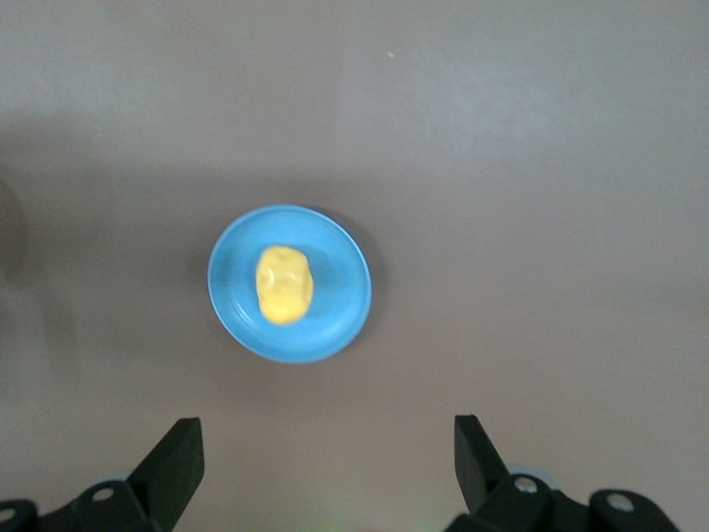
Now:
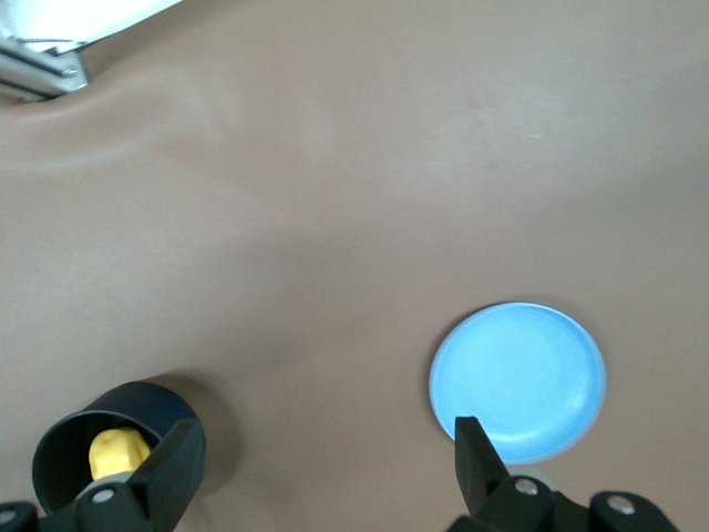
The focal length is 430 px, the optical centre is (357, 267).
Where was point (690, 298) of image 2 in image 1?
[478, 268]
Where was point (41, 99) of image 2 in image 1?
out of view
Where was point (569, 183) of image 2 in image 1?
[407, 111]
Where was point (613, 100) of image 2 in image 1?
[475, 42]
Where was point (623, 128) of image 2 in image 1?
[475, 75]
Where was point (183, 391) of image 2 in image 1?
out of view
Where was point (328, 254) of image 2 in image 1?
[157, 91]
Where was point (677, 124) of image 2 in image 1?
[525, 93]
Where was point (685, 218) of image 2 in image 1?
[499, 190]
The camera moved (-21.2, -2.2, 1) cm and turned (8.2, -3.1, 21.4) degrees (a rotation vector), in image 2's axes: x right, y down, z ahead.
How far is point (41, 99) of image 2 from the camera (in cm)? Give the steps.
In image 1: out of view, so can't triangulate
Depth by eye ≈ 49.3 cm
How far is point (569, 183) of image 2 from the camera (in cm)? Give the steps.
In image 1: (407, 111)
Lens distortion: small
With the camera's turn undone = (407, 111) rotated by (-8.2, 3.1, -21.4) degrees = (380, 165)
Parallax in x = 380 - 569 = -189 px
Pixels from centre = 380 - 357 = 23 px
Depth = (focal length · move right - pixels from centre · move ahead) / parallax = (430 · (-21.2) - 23 · 1) / (-189) = (-9116 - 23) / (-189) = -9139 / (-189) = 48.4 cm
